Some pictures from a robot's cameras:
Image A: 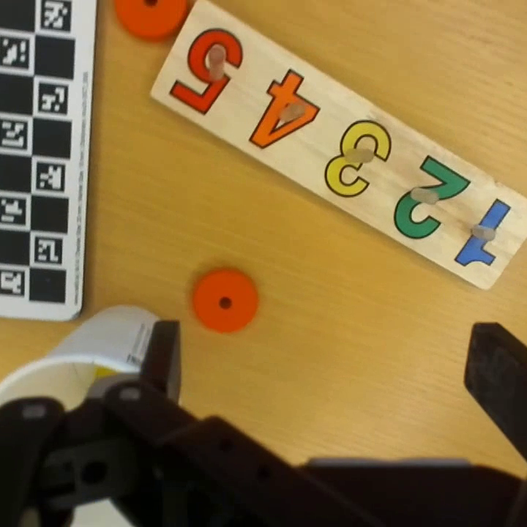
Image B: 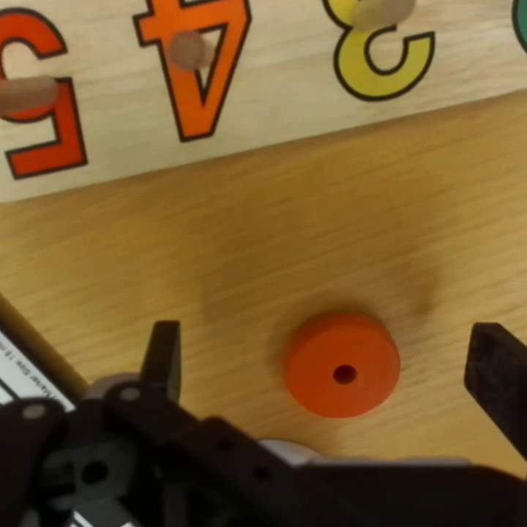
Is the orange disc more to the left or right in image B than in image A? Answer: right
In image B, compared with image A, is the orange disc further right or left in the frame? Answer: right
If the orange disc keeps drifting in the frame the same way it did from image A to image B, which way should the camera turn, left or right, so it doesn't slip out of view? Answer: right
